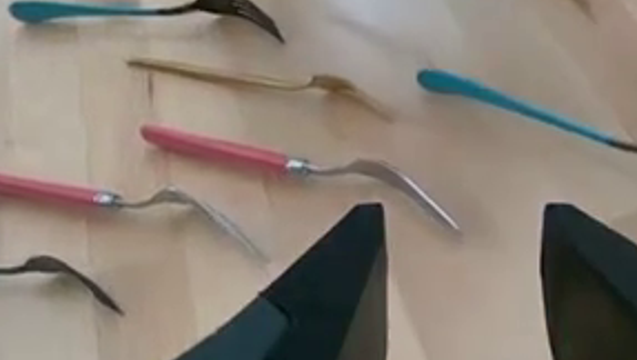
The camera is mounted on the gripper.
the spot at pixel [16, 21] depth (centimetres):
52.6
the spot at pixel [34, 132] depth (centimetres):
45.5
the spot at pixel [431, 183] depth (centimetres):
37.0
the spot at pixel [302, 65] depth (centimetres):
44.0
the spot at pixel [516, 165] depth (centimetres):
36.5
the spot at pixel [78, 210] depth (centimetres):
40.9
